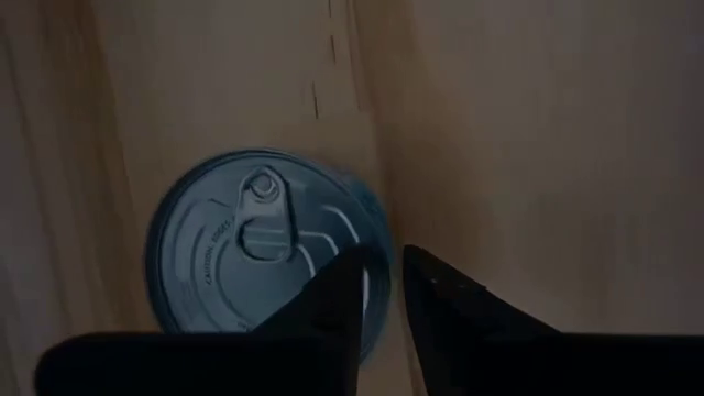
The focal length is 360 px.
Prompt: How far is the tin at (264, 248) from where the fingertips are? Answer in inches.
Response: roughly 1.5 inches

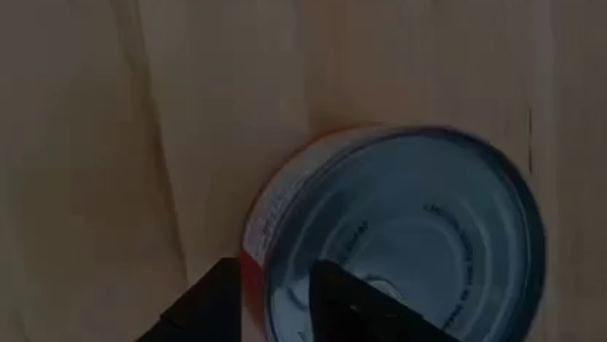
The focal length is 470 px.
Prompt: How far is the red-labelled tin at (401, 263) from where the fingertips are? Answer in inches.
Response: roughly 1.6 inches

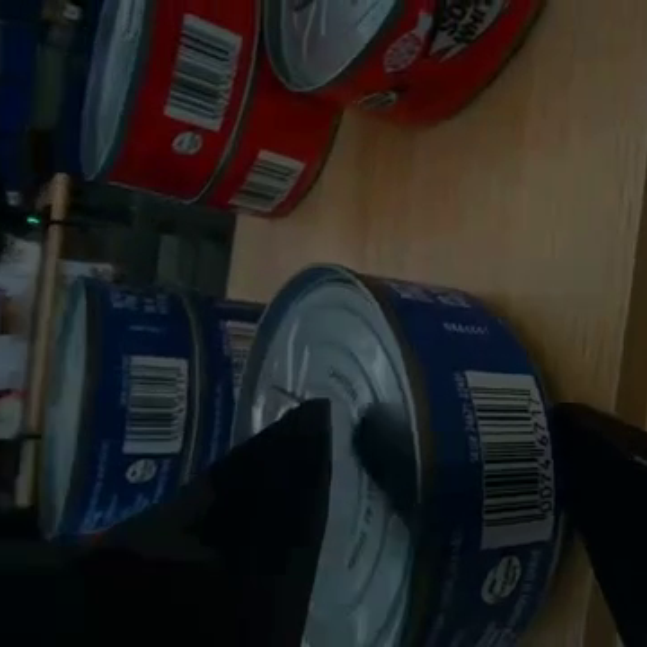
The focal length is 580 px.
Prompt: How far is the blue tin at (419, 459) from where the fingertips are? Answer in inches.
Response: roughly 0.8 inches

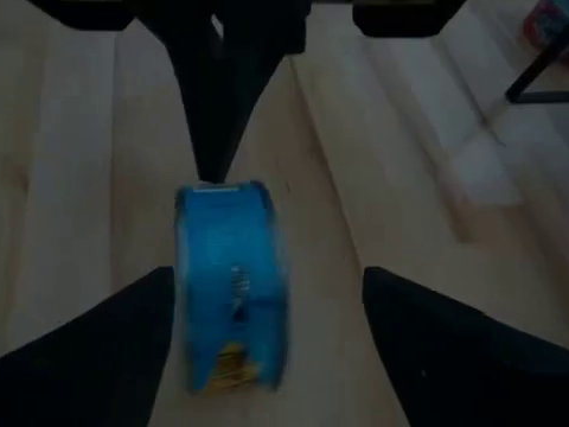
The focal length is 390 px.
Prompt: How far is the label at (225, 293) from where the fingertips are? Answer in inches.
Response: roughly 0.7 inches

